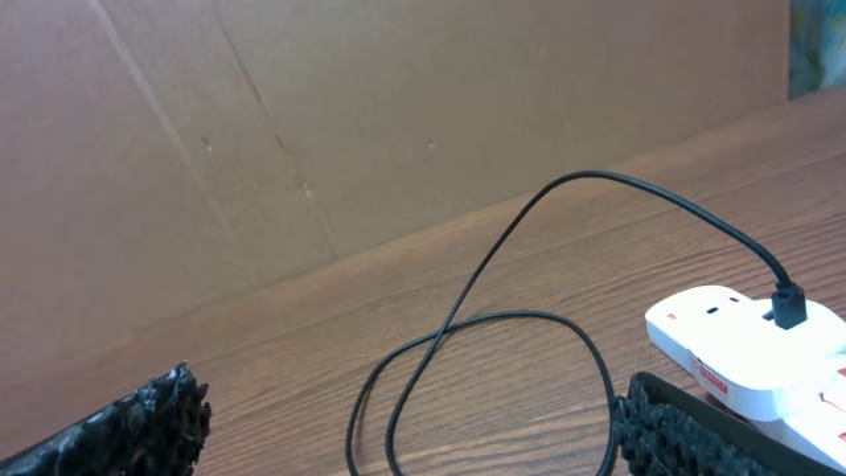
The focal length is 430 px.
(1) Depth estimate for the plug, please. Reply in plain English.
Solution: I'd say 8.4 in.
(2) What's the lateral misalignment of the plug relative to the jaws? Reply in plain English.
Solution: 7.3 in to the right.
